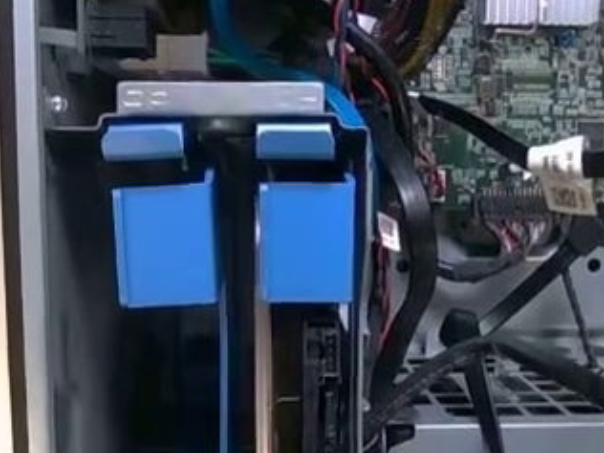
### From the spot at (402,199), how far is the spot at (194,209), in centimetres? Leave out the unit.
6.4

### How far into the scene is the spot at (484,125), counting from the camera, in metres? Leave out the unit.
0.288

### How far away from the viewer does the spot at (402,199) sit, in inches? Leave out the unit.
8.0

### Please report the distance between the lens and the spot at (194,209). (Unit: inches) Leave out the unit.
6.4

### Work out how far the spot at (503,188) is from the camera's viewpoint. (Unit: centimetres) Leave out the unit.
30.2

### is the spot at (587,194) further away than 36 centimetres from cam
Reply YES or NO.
NO

